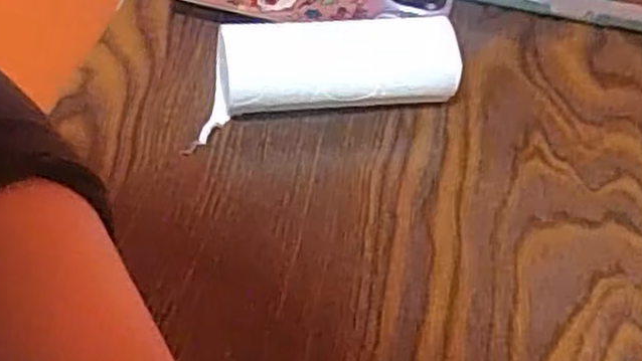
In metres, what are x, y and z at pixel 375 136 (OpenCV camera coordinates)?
(0.024, -0.020, 0.347)

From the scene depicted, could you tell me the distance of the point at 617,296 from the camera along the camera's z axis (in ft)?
0.978

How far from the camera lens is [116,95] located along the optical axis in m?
0.357

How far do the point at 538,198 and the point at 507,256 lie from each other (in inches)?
1.45

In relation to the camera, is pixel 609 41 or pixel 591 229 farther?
pixel 609 41

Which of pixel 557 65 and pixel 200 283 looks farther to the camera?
pixel 557 65

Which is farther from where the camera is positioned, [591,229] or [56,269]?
[591,229]

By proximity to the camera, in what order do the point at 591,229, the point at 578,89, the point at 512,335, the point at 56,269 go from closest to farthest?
1. the point at 56,269
2. the point at 512,335
3. the point at 591,229
4. the point at 578,89

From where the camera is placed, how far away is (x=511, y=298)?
0.291 metres

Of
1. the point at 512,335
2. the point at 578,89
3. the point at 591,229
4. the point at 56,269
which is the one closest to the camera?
the point at 56,269

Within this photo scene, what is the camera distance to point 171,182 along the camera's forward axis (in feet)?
1.061

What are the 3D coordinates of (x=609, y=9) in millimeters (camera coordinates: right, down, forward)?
(152, -91, 422)

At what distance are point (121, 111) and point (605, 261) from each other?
210 millimetres

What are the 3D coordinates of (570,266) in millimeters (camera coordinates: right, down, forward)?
(93, 32, 304)

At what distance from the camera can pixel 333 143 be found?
1.115 ft

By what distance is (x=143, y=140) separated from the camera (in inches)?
13.14

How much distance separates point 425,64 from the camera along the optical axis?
337 millimetres

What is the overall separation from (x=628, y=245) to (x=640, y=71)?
0.123m

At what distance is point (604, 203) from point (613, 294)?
46mm

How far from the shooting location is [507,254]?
30.5 centimetres

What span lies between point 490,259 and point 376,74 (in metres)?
0.091

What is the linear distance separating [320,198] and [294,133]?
1.60 inches

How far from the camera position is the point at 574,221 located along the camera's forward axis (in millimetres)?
322
